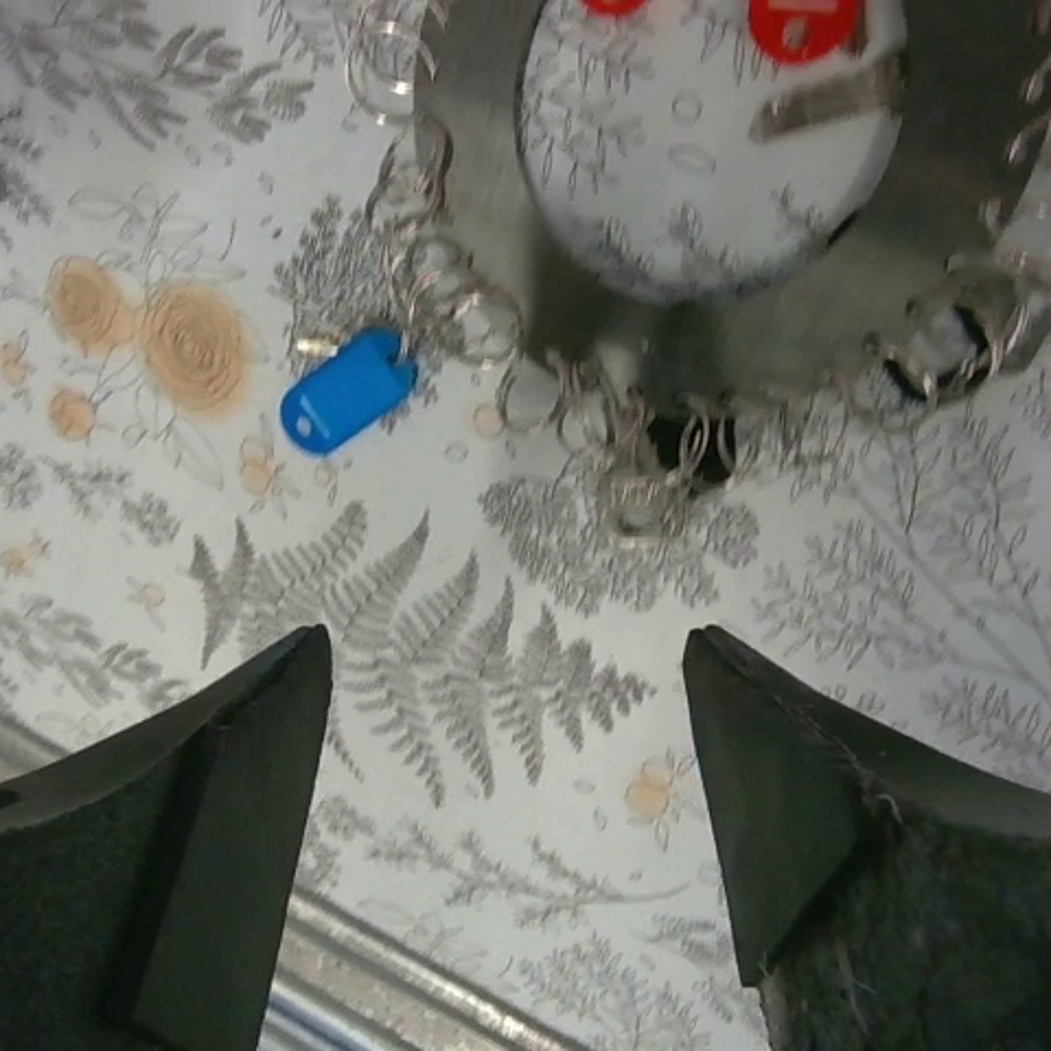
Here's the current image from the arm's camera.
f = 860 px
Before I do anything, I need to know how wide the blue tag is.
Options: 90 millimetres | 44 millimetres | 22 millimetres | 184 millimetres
22 millimetres

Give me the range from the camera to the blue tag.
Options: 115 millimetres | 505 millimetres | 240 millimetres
240 millimetres

